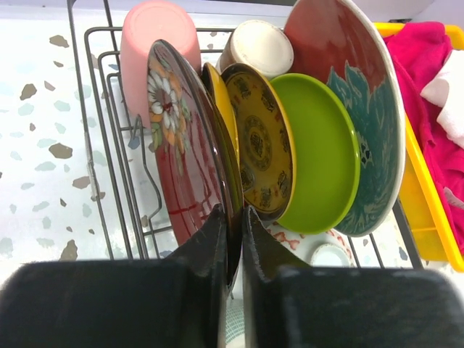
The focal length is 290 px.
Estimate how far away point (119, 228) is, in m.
0.29
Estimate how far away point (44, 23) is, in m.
0.31
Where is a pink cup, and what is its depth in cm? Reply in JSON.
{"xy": [155, 19], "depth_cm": 21.1}
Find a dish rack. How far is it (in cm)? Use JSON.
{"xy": [125, 128], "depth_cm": 31.3}
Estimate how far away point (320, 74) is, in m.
0.27
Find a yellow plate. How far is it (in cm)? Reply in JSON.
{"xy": [268, 163], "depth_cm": 27.2}
